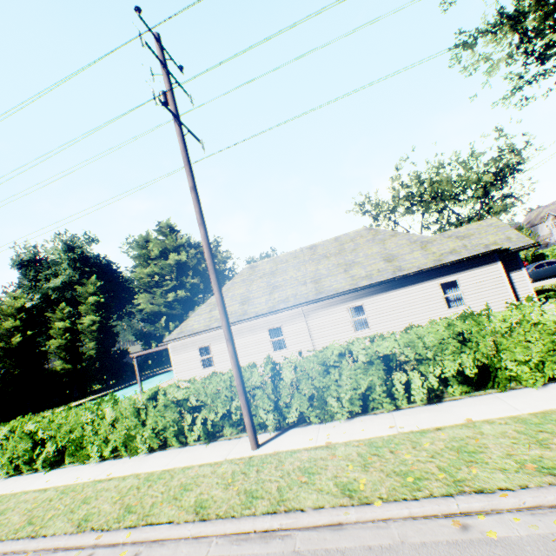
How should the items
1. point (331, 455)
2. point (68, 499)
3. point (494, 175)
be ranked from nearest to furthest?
point (331, 455) → point (68, 499) → point (494, 175)

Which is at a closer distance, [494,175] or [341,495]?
[341,495]

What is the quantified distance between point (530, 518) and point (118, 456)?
10.1 m

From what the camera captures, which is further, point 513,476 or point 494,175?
point 494,175

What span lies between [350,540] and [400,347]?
4213mm

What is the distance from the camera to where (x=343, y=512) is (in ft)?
12.9

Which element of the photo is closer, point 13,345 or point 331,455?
point 331,455

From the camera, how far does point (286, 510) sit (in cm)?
429

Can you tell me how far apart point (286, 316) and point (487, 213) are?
3443cm

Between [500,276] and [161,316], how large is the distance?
44.7 m

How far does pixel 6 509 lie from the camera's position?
7.10m

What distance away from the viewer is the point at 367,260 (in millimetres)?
17562

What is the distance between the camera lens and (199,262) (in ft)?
251

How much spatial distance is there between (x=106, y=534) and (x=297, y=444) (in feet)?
12.6

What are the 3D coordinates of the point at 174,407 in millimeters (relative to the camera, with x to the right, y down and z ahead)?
(-3075, 3821, 8234)

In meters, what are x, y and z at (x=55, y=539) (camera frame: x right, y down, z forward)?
(-4.17, 4.89, 5.20)

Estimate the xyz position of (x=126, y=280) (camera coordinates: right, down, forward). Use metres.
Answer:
(-33.52, 0.48, 61.47)

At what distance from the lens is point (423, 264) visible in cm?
1529

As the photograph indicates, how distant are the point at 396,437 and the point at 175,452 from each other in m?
6.01

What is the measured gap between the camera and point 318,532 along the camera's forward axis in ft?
12.6

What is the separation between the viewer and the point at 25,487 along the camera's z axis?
828 cm

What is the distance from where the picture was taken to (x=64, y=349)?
36000 mm

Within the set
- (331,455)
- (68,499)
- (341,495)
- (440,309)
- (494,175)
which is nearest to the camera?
(341,495)
